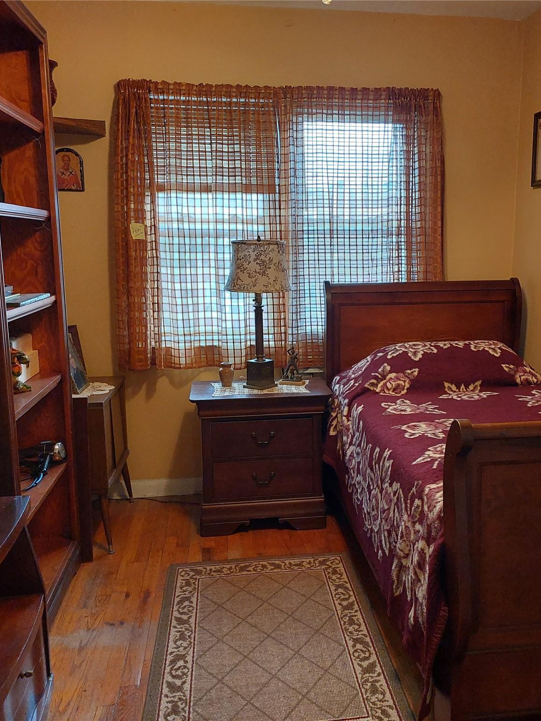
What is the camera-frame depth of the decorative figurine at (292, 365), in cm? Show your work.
Opposite edges: (290, 347), (299, 384)
Real size across the view ≈ 18.5 cm
Apparent size = √((299 − 290)² + (384 − 347)²) = 38 px
Focal length ≈ 670 px
Distance = focal length × real size ÷ apparent size = 670 × 18.5 ÷ 38 = 326.2 cm
